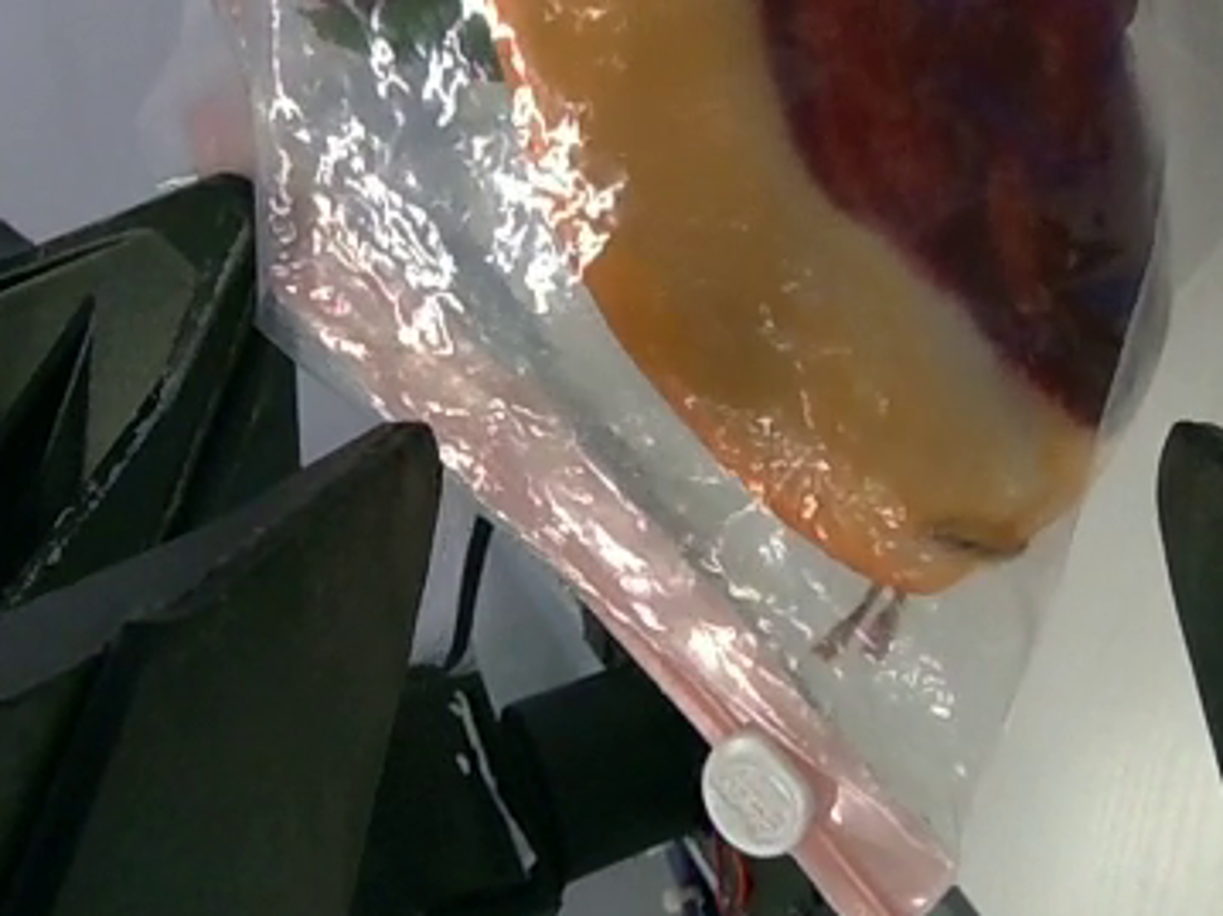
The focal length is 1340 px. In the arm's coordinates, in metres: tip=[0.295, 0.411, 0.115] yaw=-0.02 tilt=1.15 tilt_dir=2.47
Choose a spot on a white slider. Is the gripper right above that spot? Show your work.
White slider: pixel (757, 795)
Where the gripper would land: (795, 447)
Offset right in the image ≈ -0.009 m
Offset up in the image ≈ -0.051 m
Image right, in the arm's axes = (cos(yaw), sin(yaw)) = (cos(-0.02), sin(-0.02)) = (1.000, -0.020)
Image up, in the arm's axes = (-sin(yaw), cos(yaw)) = (0.020, 1.000)
Move = offset right × image right + offset up × image up = -0.009 × (1.000, -0.020) + (-0.051) × (0.020, 1.000) = (-0.010, -0.051) m
New position = tip + move = (0.295, 0.411) + (-0.010, -0.051) = (0.285, 0.360) m
Distance to move = √((-0.010)² + (-0.051)²) = 0.052 m
Lined up (within 0.02 m)? 0.052 ≥ 0.02, so no
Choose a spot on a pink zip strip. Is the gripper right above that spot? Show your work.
Pink zip strip: pixel (666, 641)
Where the gripper would land: (795, 447)
Offset right in the image ≈ -0.017 m
Offset up in the image ≈ -0.031 m
Image right, in the arm's axes = (cos(yaw), sin(yaw)) = (cos(-0.02), sin(-0.02)) = (1.000, -0.020)
Image up, in the arm's axes = (-sin(yaw), cos(yaw)) = (0.020, 1.000)
Move = offset right × image right + offset up × image up = -0.017 × (1.000, -0.020) + (-0.031) × (0.020, 1.000) = (-0.018, -0.031) m
New position = tip + move = (0.295, 0.411) + (-0.018, -0.031) = (0.277, 0.380) m
Distance to move = √((-0.018)² + (-0.031)²) = 0.036 m
Lined up (within 0.02 m)? 0.036 ≥ 0.02, so no
